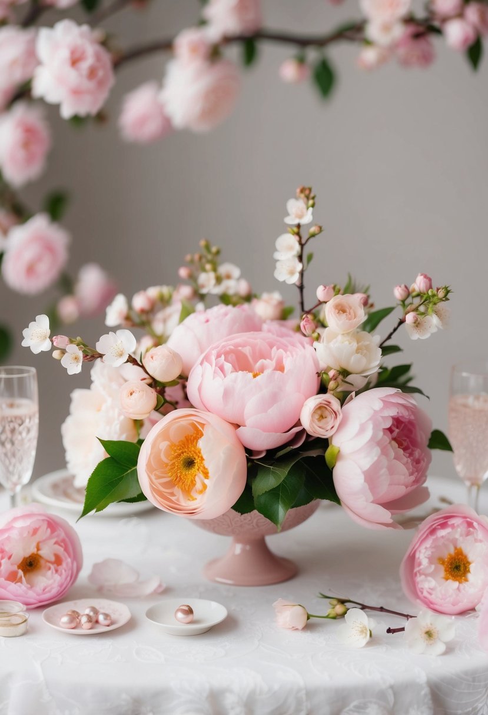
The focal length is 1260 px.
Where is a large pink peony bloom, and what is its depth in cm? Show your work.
Position in the image: (382, 456)
Edge pixels: (375, 528), (388, 387)
Size in pixels = √((388 - 375)² + (528 - 387)²) = 142 px
Real size ≈ 12.2 cm
Depth = focal length × real size / size in pixels = 1260 × 12.2 / 142 = 108.3 cm
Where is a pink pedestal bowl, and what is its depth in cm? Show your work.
Position in the image: (252, 548)
Edge pixels: (203, 572), (319, 503)
Size in pixels = √((319 - 203)² + (572 - 503)²) = 135 px
Real size ≈ 13.0 cm
Depth = focal length × real size / size in pixels = 1260 × 13.0 / 135 = 121.3 cm
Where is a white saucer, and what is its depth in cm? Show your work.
Position in the image: (75, 496)
Edge pixels: (30, 486), (152, 507)
Size in pixels = √((152 - 30)² + (507 - 486)²) = 124 px
Real size ≈ 14.1 cm
Depth = focal length × real size / size in pixels = 1260 × 14.1 / 124 = 143.3 cm
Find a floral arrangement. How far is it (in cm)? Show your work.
Position in the image: (251, 393)
Edge pixels: (73, 398), (417, 390)
Size in pixels = √((417 - 73)² + (398 - 390)²) = 344 px
Real size ≈ 30.4 cm
Depth = focal length × real size / size in pixels = 1260 × 30.4 / 344 = 111.3 cm
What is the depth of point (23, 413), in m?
1.239
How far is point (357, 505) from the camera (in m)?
1.087
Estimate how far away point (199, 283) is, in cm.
136.5
